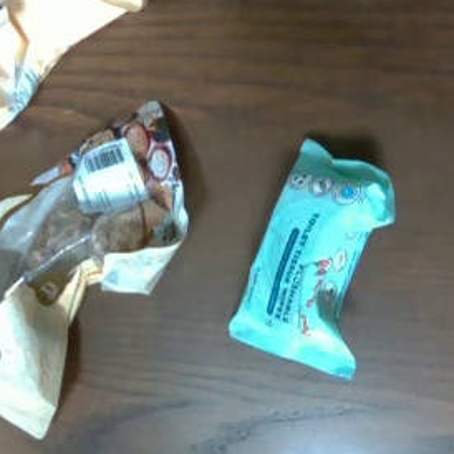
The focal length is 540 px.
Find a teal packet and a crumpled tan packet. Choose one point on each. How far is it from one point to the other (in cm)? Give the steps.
Teal packet: pixel (312, 257), depth ≈ 28.1 cm
Crumpled tan packet: pixel (48, 270), depth ≈ 32.9 cm
Difference across the image ≈ 14.8 cm
Depth difference = 32.9 − 28.1 = 4.8 cm
Distance = √(difference across the image² + depth difference²) = √(14.8² + 4.8²) = 15.6 cm
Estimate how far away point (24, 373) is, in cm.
32.4
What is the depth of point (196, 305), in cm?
34.5
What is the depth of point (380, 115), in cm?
31.7
